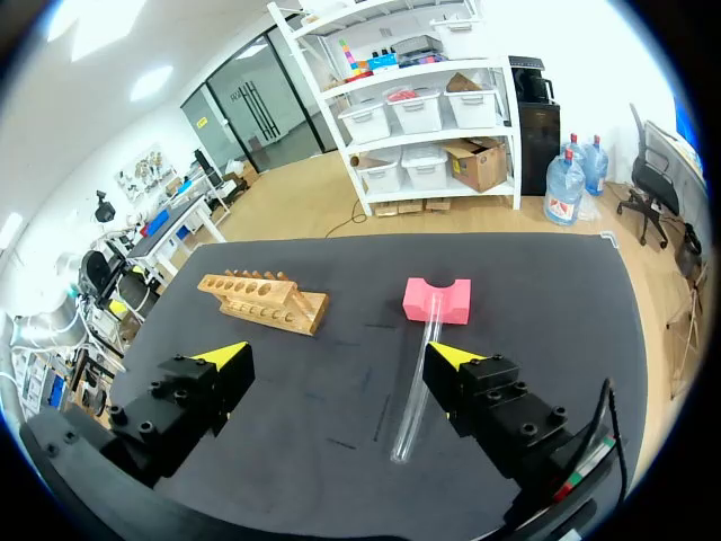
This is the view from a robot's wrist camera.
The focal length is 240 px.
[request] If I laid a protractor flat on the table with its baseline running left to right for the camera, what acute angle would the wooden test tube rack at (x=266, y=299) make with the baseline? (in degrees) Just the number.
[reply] 14
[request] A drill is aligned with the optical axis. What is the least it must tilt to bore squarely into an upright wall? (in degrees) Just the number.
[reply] 44
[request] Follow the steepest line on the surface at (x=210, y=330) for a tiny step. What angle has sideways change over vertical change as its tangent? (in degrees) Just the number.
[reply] 90
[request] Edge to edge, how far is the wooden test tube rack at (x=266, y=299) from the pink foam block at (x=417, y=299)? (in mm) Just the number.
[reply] 124
